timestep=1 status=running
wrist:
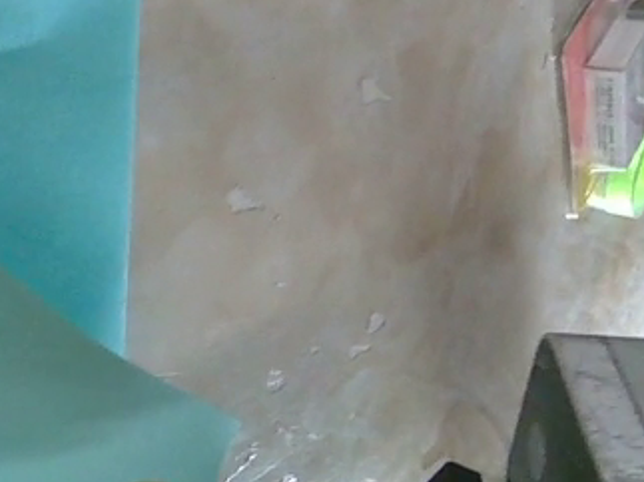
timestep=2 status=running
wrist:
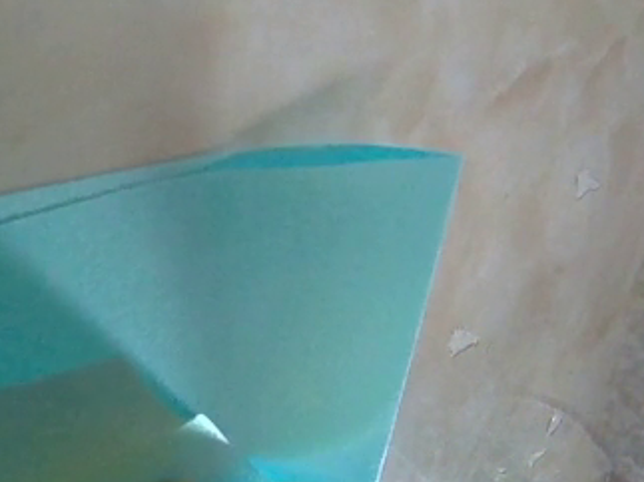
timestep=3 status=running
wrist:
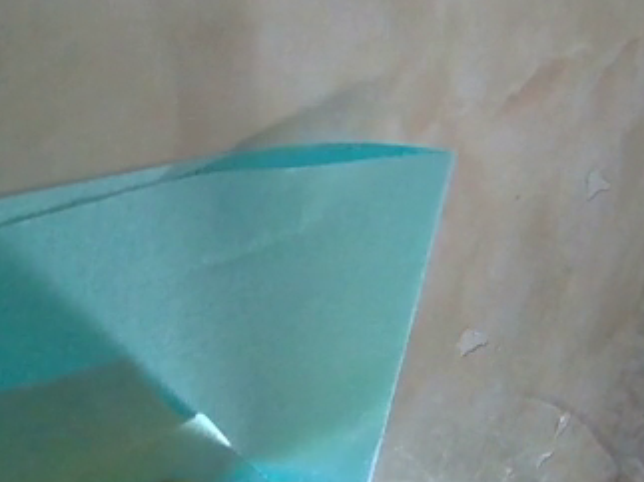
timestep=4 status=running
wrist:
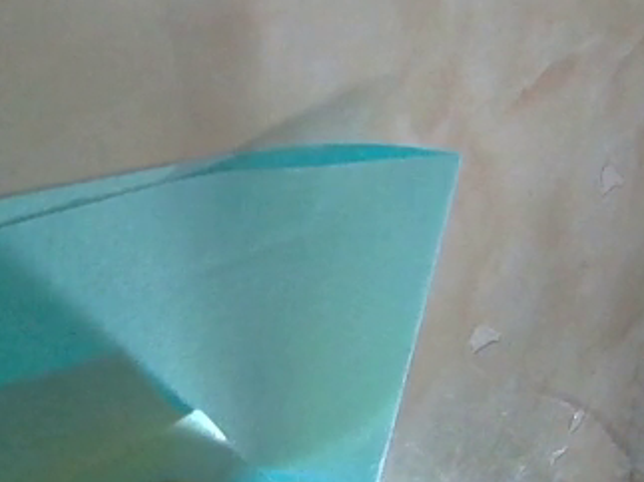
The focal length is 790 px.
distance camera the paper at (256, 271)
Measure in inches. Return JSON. {"answer_in": 3.5}
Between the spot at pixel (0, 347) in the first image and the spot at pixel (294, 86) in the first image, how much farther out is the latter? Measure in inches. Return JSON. {"answer_in": 2.4}
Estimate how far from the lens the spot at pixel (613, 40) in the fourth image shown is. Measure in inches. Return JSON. {"answer_in": 6.0}
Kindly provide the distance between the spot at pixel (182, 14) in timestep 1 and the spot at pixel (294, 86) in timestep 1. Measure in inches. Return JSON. {"answer_in": 1.5}
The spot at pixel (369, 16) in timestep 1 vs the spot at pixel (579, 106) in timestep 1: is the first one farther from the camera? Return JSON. {"answer": false}
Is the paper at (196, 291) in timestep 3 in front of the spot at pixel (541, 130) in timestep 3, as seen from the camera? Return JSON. {"answer": true}
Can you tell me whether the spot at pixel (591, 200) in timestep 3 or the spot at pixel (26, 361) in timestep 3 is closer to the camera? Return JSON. {"answer": "spot at pixel (26, 361) in timestep 3"}
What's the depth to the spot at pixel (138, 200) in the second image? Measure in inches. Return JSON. {"answer_in": 2.9}
